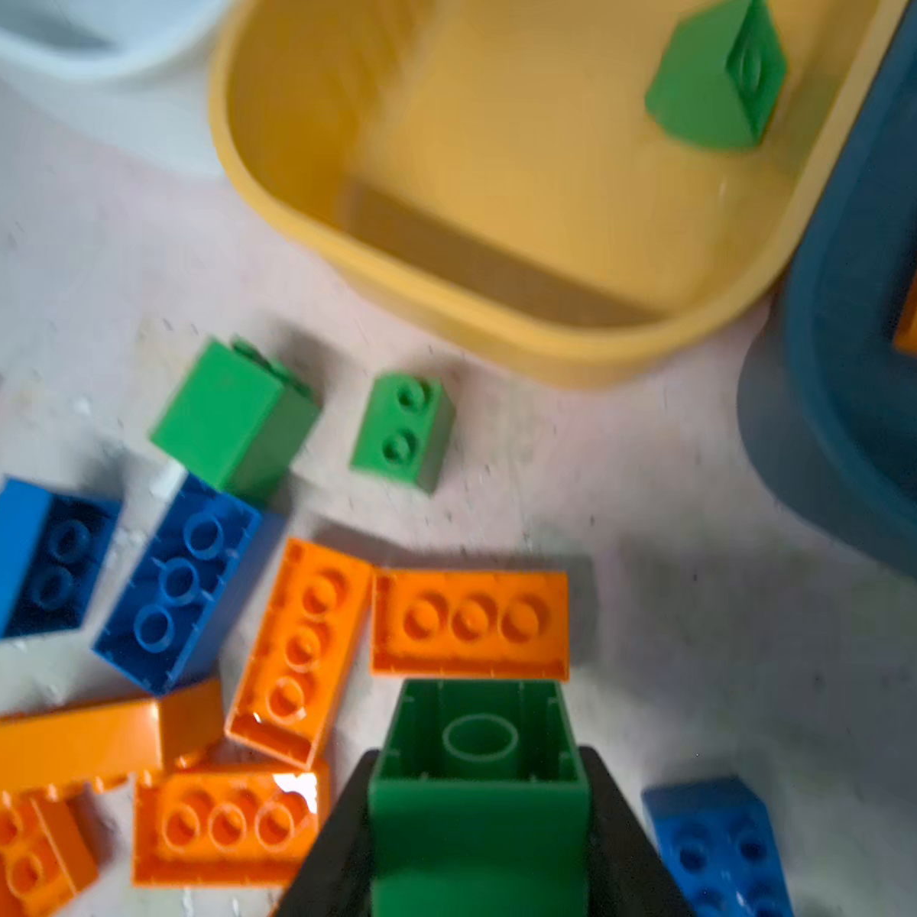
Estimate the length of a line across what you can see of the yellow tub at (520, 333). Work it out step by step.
Real size ≈ 14.3 cm
Opposite edges: (241, 194), (821, 194)
Apparent size = 821 - 241 = 580 px
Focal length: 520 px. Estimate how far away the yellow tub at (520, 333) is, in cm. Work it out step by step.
Distance = focal length * real size / apparent size = 520 * 14.3 / 580 = 12.8 cm
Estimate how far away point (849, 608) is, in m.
0.166
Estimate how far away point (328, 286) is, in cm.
20.5
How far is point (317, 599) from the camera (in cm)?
17.9
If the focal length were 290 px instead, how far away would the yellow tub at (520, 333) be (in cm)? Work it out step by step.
Distance = focal length * real size / apparent size = 290 * 14.3 / 580 = 7.2 cm
